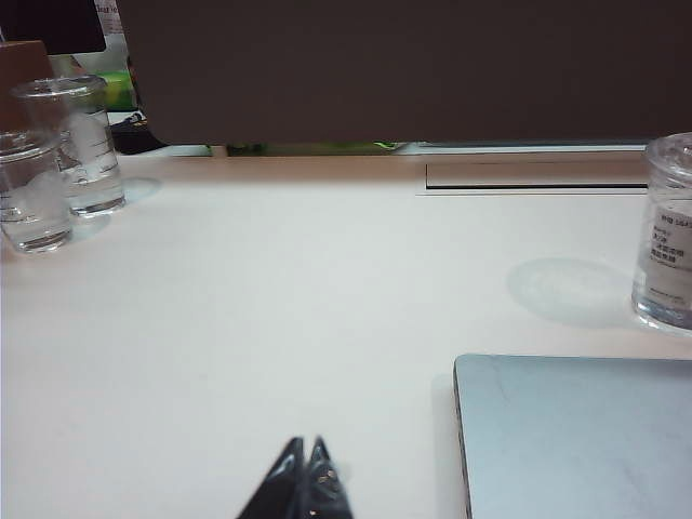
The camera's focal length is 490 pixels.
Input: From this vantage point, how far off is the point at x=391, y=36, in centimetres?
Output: 62.8 centimeters
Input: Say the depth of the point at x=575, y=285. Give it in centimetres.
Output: 40.3 centimeters
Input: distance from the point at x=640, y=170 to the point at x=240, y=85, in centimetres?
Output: 53.5 centimeters
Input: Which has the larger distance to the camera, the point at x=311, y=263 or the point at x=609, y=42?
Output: the point at x=609, y=42
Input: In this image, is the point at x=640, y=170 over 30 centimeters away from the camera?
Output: yes
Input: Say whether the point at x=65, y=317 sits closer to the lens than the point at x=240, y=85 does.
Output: yes
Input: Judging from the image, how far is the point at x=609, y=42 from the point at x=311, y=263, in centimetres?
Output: 46.8 centimeters
